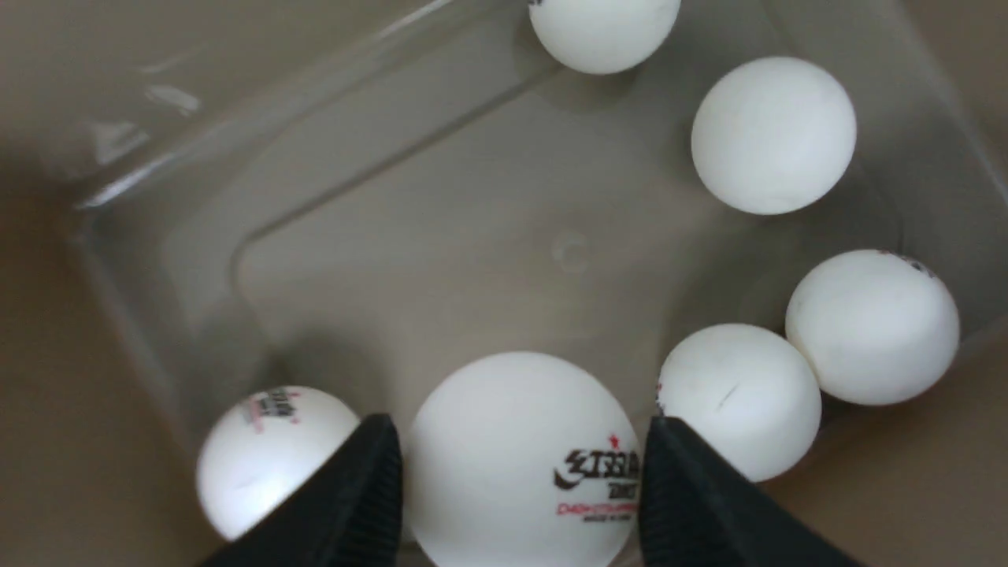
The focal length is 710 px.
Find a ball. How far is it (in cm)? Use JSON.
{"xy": [775, 124], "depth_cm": 17.2}
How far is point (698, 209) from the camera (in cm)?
20.3
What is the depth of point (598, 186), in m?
0.201
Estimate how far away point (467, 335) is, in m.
0.198
